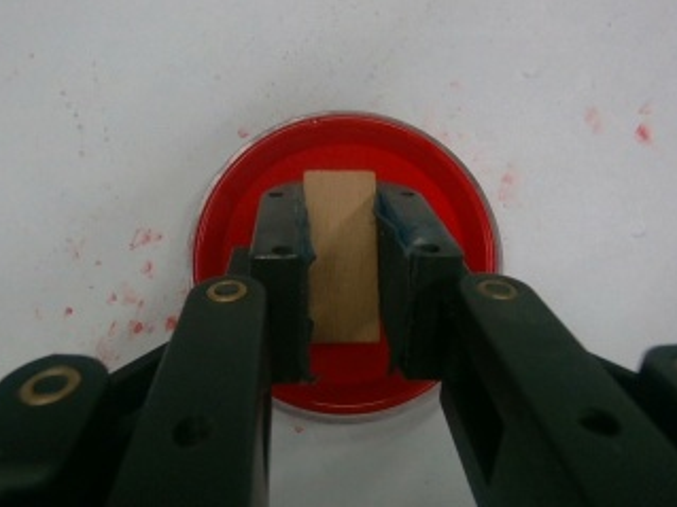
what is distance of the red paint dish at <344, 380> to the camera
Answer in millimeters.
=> 113
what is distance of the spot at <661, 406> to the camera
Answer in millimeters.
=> 65
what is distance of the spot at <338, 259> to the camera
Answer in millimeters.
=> 105
